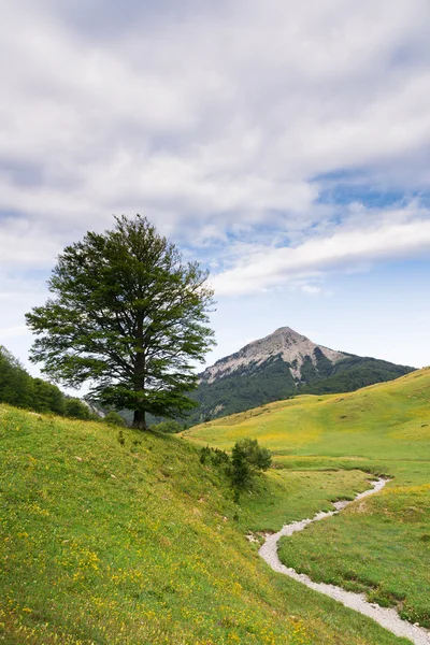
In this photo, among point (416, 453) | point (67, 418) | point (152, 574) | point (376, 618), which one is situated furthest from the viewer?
point (416, 453)

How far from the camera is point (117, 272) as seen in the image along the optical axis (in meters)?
33.9

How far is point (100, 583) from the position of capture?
12.3 m

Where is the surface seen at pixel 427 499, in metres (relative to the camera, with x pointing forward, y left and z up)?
(33.12, -21.39, -17.81)

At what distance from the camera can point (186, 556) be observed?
1738cm

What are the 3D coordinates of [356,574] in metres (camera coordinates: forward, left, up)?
(20.77, -8.93, -15.92)

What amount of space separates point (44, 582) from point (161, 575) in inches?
207

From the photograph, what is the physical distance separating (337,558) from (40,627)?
21.1 metres

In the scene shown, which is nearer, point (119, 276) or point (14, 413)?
point (14, 413)

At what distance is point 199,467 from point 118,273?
21.7 m

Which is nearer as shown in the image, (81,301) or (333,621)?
(333,621)

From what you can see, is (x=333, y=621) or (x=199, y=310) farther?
(x=199, y=310)

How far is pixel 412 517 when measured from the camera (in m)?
30.5

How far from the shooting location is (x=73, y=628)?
928 cm

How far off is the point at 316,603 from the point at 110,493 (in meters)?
13.0

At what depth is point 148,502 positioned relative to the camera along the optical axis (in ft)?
70.7

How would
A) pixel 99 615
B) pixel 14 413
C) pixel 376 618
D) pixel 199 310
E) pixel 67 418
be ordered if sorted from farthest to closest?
1. pixel 199 310
2. pixel 67 418
3. pixel 14 413
4. pixel 376 618
5. pixel 99 615

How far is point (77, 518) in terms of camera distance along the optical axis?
53.9ft

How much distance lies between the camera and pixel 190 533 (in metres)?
20.2

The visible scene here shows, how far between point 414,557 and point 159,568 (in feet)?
62.5

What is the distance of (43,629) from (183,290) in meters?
29.8

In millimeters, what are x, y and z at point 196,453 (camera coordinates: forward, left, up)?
(36969, 2115, -14683)

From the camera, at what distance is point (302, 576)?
2139cm
